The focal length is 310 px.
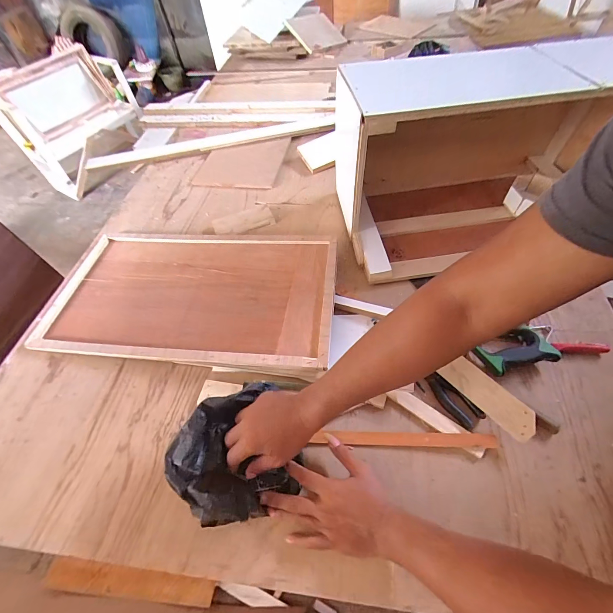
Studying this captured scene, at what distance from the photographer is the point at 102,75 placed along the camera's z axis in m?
1.969

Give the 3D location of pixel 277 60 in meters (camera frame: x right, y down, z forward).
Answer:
(-0.133, -1.138, 1.419)

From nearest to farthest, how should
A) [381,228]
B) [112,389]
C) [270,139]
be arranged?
[112,389] → [381,228] → [270,139]

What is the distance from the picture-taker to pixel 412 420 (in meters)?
0.511

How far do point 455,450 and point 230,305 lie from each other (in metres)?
0.485

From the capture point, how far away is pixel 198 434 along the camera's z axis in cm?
44.0

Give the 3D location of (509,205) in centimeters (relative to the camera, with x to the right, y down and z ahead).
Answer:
(49.2, -24.5, 73.1)

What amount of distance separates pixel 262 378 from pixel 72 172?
2241 mm

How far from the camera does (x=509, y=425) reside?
46.3 centimetres

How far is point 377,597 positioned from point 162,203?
964mm

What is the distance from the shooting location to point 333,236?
2.360 ft

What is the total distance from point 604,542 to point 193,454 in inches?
22.14

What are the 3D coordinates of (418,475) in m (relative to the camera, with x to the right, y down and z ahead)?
(0.170, 0.256, 0.469)

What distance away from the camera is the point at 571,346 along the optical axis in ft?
1.781

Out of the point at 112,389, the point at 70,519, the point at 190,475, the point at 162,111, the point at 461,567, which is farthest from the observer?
the point at 162,111

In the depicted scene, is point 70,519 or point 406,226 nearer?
point 70,519

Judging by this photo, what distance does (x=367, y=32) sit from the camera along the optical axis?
1.548m

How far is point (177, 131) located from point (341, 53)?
952 mm

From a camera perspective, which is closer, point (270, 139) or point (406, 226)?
point (406, 226)

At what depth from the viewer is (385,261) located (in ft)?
2.174

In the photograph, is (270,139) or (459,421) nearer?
(459,421)

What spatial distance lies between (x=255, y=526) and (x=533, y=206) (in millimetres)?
526

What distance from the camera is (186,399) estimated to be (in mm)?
572
